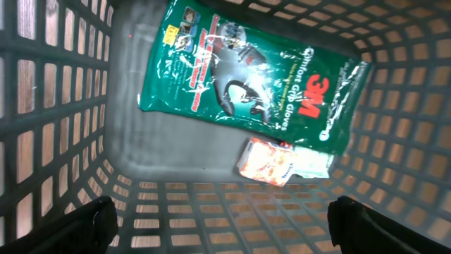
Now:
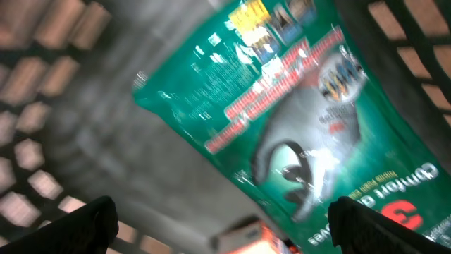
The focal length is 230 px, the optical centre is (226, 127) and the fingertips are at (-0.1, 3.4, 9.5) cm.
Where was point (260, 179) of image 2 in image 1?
[231, 111]
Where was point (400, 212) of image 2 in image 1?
[315, 82]
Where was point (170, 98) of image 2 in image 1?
[158, 95]
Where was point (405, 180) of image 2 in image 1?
[303, 64]
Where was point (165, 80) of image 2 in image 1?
[150, 88]
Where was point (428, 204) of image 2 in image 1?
[323, 68]
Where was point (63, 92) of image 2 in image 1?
[104, 124]
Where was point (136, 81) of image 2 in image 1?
[138, 99]
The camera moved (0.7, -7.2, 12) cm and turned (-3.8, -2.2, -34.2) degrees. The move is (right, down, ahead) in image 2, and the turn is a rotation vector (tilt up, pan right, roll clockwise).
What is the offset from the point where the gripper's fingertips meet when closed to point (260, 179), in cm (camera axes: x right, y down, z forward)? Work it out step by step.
In image 1: (231, 111)
Lens distortion: small
With the camera's turn undone = (231, 111) rotated by (3.8, 2.2, 34.2) degrees = (252, 105)
Shift in y = 105 - 179 = -74 px
Pixels from centre = 105 - 127 = -22 px
Depth = (focal length × move down - pixels from centre × move ahead) / shift = (230 × (-7.2) - (-22) × 12) / (-74) = (-1656 - (-264)) / (-74) = -1392 / (-74) = 18.8 cm
Right of the camera = (x - centre x) × depth / focal length = (260 - 226) × 18.8 / 230 = 2.8 cm
Down from the camera = (y - centre y) × depth / focal length = (179 - 127) × 18.8 / 230 = 4.3 cm
Offset = (right, down, depth) - fingertips = (2.8, 4.3, 18.8) - (-0.1, 3.4, 9.5) = (2.9, 0.9, 9.3) cm
Between the fingers? no
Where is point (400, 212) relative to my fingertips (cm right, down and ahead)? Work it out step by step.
In image 1: (315, 82)
Lens distortion: small
With the camera's turn undone = (315, 82) rotated by (3.8, 2.2, 34.2) degrees = (340, 128)
Shift in y = 128 - 212 = -84 px
Pixels from centre = 128 - 127 = 1 px
Depth = (focal length × move down - pixels from centre × move ahead) / shift = (230 × (-7.2) - 1 × 12) / (-84) = (-1656 - 12) / (-84) = -1668 / (-84) = 19.9 cm
Right of the camera ≈ 15.4 cm
Down from the camera ≈ 7.4 cm
Offset = (right, down, depth) - fingertips = (15.4, 7.4, 19.9) - (-0.1, 3.4, 9.5) = (15.5, 4.0, 10.4) cm
Between the fingers? no
